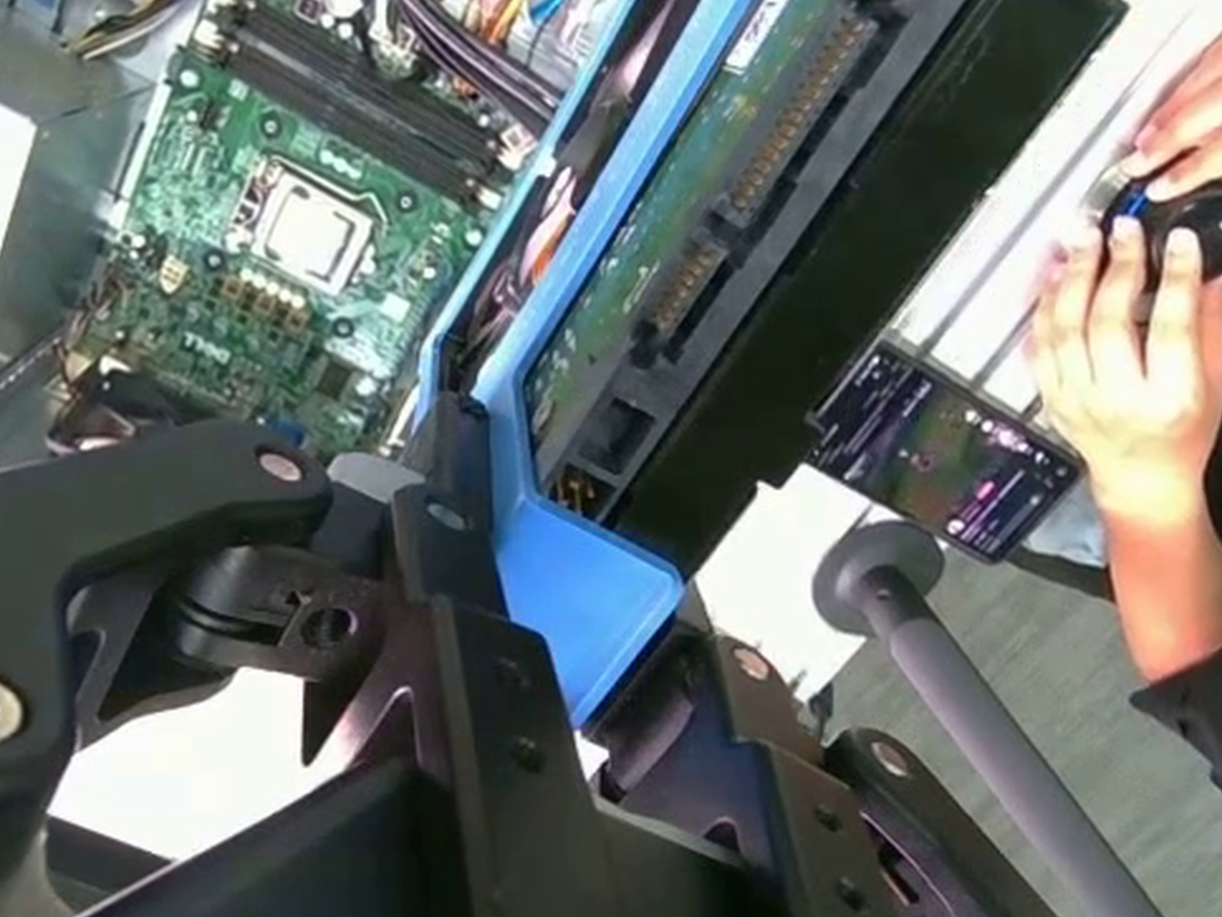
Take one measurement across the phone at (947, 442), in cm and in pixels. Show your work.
Physical span ≈ 7.8 cm
Edge pixels: (904, 515), (976, 396)
Span in the image = √((976 − 904)² + (515 − 396)²) = 139 px
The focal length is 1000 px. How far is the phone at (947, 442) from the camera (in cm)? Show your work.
Depth = focal length × physical span / span in the image = 1000 × 7.8 / 139 = 56.1 cm
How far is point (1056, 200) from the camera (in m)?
0.52
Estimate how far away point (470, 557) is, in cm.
11.2
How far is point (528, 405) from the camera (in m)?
0.15
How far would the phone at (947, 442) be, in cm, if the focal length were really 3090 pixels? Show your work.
Depth = focal length × physical span / span in the image = 3090 × 7.8 / 139 = 173.4 cm
